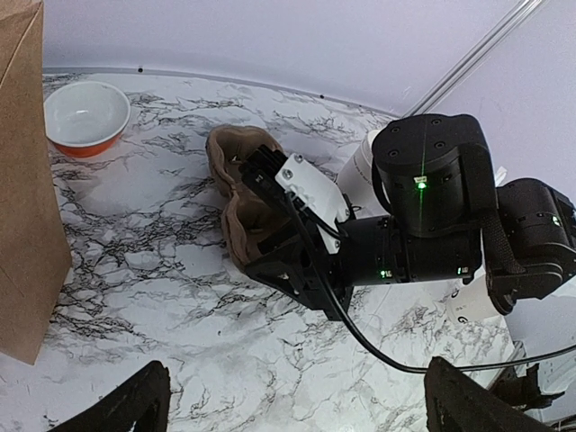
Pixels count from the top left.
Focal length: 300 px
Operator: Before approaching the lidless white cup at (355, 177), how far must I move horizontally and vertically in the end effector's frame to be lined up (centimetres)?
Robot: 8.7 cm to the right, 3.3 cm down
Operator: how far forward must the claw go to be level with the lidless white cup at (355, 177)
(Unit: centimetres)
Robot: Around 35.4 cm
